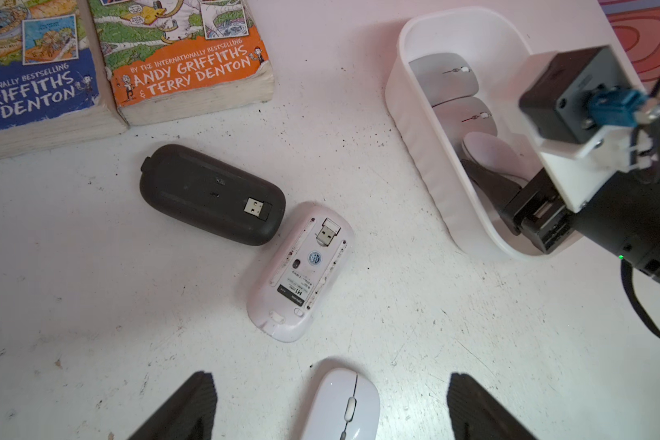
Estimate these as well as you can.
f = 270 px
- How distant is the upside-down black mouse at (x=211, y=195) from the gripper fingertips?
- 7.1 in
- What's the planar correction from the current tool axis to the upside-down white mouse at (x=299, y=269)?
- 1.3 in to the left / 1.4 in down
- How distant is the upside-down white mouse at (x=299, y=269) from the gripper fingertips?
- 5.3 in
